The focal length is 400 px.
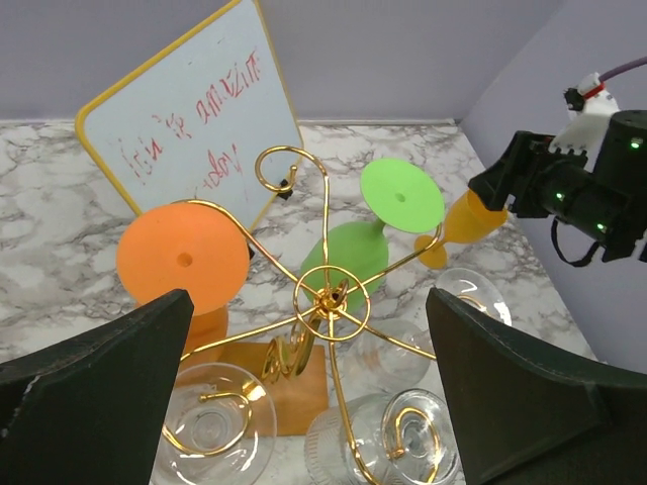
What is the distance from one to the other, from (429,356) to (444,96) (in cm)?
83.1

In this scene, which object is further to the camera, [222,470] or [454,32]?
[454,32]

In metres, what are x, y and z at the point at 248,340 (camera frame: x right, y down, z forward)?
(-0.113, 0.133, 0.569)

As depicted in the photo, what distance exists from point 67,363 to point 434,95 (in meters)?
0.980

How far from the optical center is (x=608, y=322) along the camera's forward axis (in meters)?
0.813

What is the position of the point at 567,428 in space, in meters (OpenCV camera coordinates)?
(0.039, 0.030, 0.064)

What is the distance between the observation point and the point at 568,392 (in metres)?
0.063

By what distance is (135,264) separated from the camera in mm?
224

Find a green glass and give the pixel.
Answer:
(402, 194)

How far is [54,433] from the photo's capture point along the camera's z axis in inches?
2.93

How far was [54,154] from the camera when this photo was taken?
1.965ft

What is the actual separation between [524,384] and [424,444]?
0.182 metres

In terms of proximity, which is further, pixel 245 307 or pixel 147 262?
pixel 245 307

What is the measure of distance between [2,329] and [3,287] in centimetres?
5.5

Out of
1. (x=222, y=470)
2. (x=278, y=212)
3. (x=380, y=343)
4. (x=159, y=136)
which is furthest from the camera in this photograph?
(x=278, y=212)

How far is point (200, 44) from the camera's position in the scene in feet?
1.606

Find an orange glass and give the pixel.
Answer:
[182,258]

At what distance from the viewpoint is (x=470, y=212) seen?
0.629m

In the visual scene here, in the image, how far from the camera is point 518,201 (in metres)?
0.477
